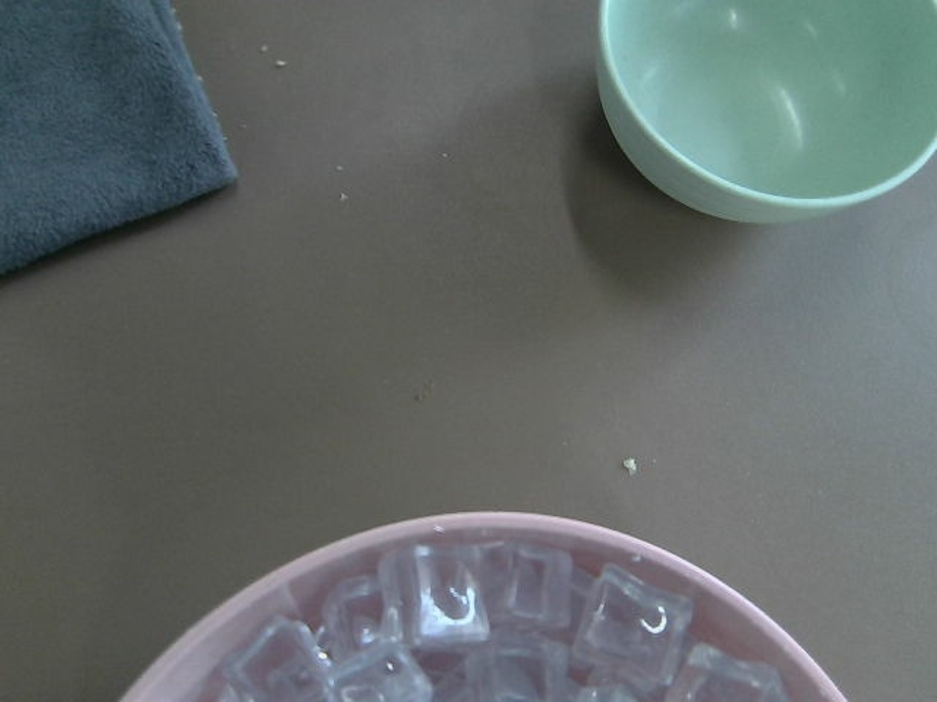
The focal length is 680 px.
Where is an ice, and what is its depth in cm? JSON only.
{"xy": [713, 676], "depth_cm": 17.4}
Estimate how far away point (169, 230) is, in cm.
27.0
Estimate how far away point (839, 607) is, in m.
0.255
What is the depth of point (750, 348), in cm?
27.6
